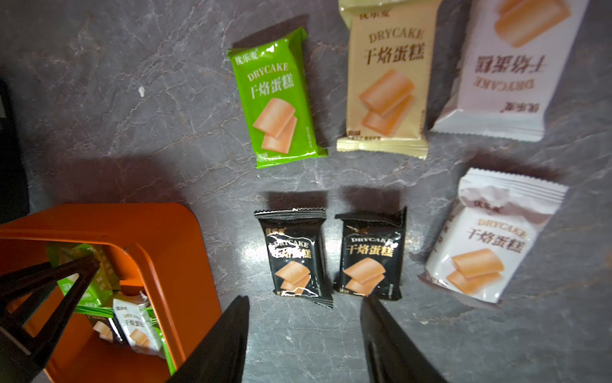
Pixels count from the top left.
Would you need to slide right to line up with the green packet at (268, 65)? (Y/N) N.
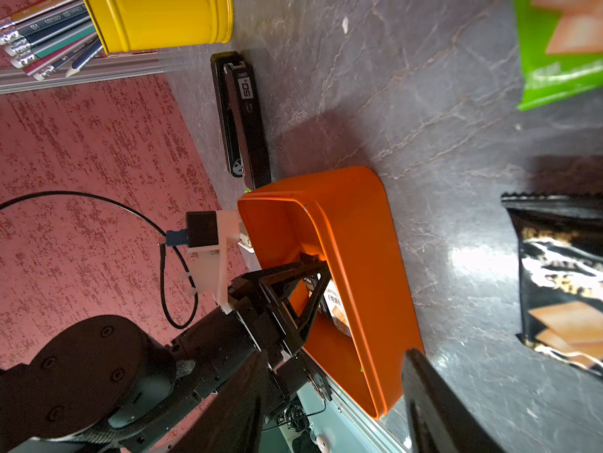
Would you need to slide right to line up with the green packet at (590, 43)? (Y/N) Y.
